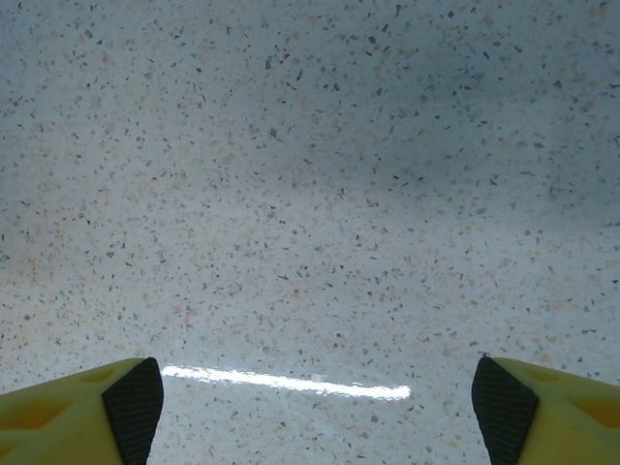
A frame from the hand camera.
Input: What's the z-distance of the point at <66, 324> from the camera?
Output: 0.214 m
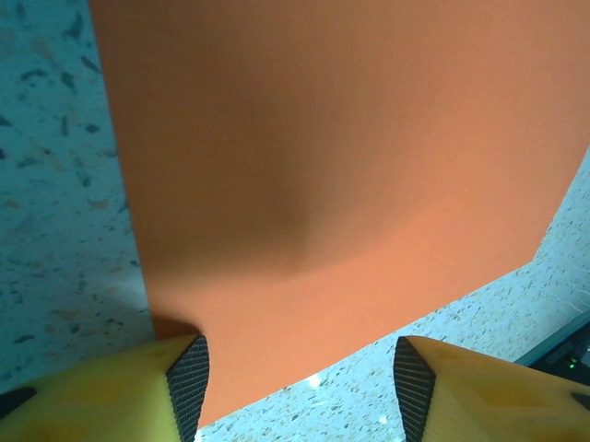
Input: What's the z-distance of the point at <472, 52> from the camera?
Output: 0.095 m
